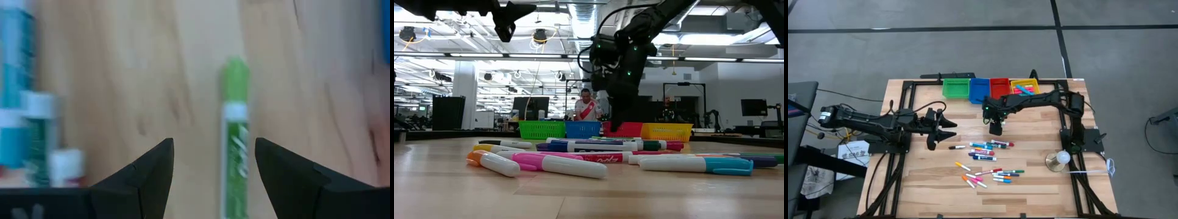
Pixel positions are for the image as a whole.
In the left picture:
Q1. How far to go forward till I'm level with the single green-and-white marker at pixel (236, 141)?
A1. 1.7 centimetres.

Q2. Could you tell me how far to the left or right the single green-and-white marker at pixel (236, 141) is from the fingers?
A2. 1.5 centimetres right.

